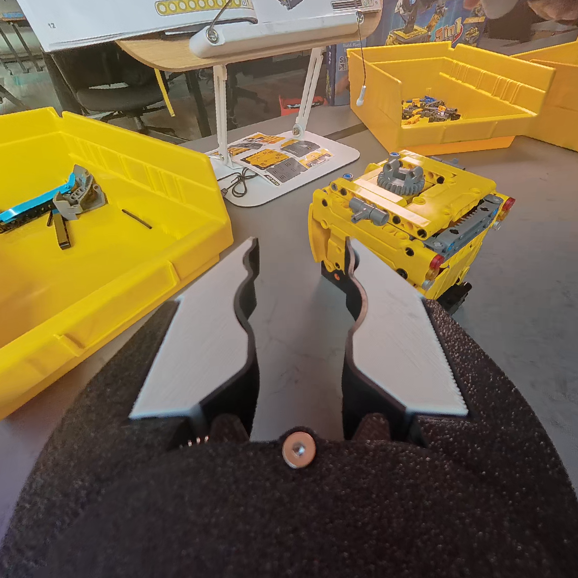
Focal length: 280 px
**In this image, is the yellow bin at (174, 261) over 500 mm away from the camera? (Y/N)**
N

**Give the depth of the yellow brick vehicle at (404, 217) relative to the camera.**
around 144 mm

**Determine the distance from the yellow bin at (174, 261) to pixel (130, 285).**
around 34 mm

**In terms of depth, which comes first from the camera: the grey bench at (554, 297) or pixel (148, 333)?**
pixel (148, 333)

**Camera-wise, pixel (130, 285) or pixel (188, 274), which is closer?**
pixel (130, 285)

**If I'm looking through this camera, how far away is pixel (11, 83)?**
around 3199 mm

